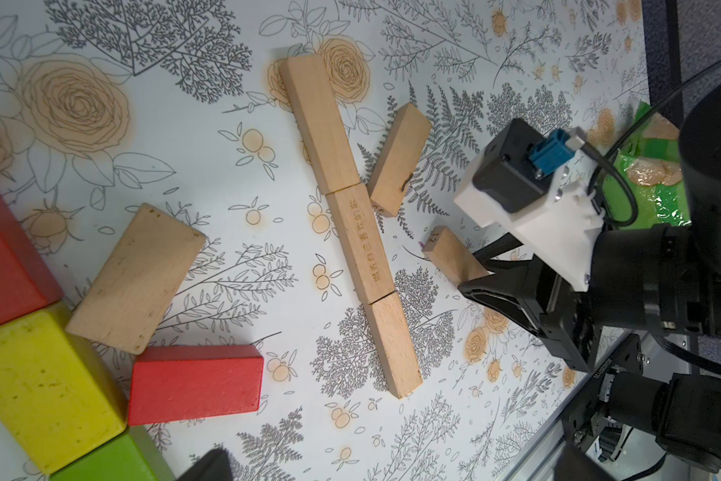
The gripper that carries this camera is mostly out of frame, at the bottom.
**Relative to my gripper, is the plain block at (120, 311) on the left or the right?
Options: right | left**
left

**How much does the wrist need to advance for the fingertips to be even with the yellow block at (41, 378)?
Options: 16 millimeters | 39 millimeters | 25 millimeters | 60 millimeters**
39 millimeters

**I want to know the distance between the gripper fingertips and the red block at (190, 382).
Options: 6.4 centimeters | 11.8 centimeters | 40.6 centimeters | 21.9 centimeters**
11.8 centimeters

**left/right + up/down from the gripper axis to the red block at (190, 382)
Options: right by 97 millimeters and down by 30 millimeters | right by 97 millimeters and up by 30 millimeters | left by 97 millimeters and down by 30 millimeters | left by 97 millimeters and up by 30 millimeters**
left by 97 millimeters and down by 30 millimeters

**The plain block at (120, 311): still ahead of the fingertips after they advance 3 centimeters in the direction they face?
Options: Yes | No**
Yes

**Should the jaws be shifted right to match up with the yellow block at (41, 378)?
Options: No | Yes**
No

